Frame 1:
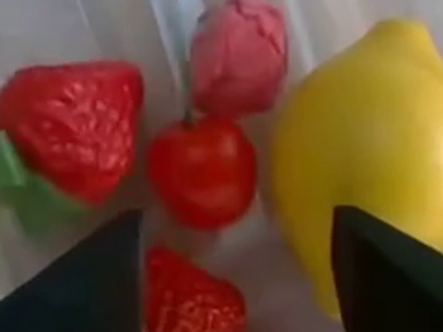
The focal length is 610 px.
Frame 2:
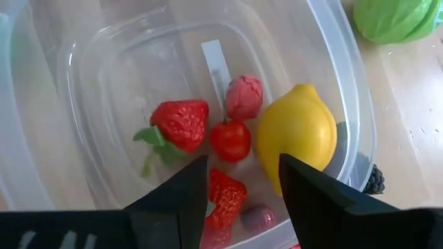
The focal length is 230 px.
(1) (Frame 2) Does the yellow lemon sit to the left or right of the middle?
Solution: Right.
